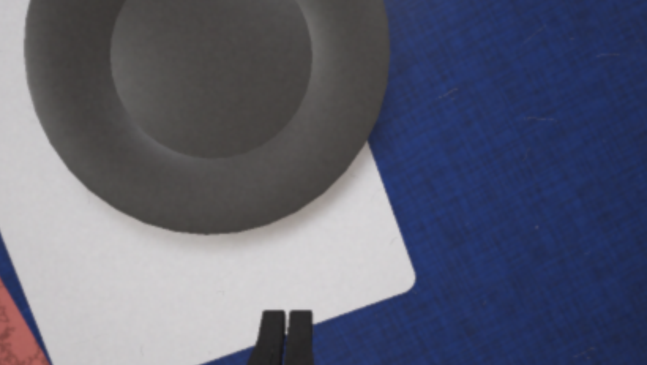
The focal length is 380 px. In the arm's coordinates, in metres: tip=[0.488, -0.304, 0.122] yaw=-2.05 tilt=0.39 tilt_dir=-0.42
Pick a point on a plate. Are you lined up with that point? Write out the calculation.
Plate: pixel (207, 48)
Spot straight below the gripper: (313, 231)
Error right in the picture: about -0.073 m
Error up in the picture: about 0.128 m
Picture right, in the arm's axes = (cos(yaw), sin(yaw)) = (cos(-2.05), sin(-2.05)) = (-0.461, -0.887)
Picture up, in the arm's axes = (-sin(yaw), cos(yaw)) = (0.887, -0.461)
Move = error right * picture right + error up * picture up = -0.073 * (-0.461, -0.887) + 0.128 * (0.887, -0.461) = (0.147, 0.006) m
New position = tip + move = (0.488, -0.304) + (0.147, 0.006) = (0.635, -0.298) m
Distance to move = sqrt(0.147^2 + 0.006^2) = 0.147 m
Lined up (within 0.02 m)? 0.147 >= 0.02, so no
